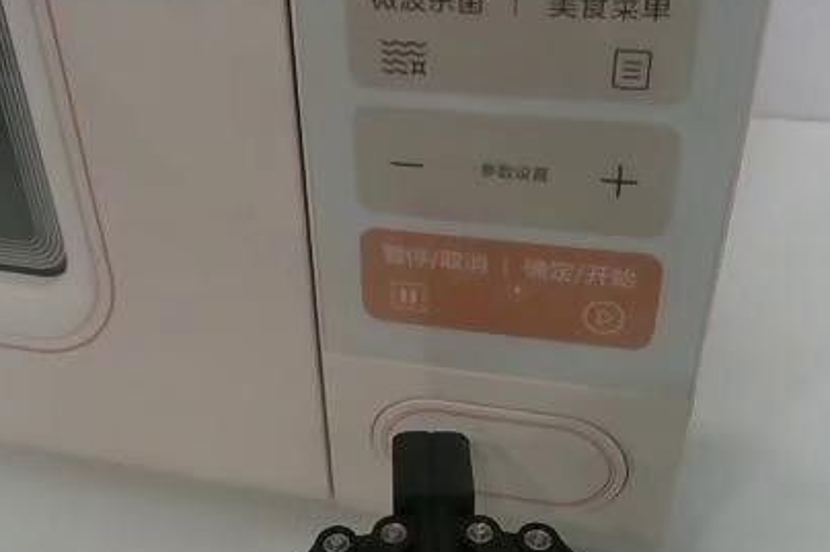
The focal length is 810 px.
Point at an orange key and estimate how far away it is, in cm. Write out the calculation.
Pixel: (512, 290)
Endpoints: (363, 275), (657, 303)
Apparent size = sqrt((657 - 363)**2 + (303 - 275)**2) = 295 px
Physical size ~ 5.7 cm
Distance from the camera = focal length * physical size / apparent size = 810 * 5.7 / 295 = 15.7 cm
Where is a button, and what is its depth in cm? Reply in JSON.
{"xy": [555, 454], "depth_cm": 17.7}
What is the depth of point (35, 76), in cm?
16.3
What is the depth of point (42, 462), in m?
0.237
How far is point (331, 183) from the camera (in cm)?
15.6
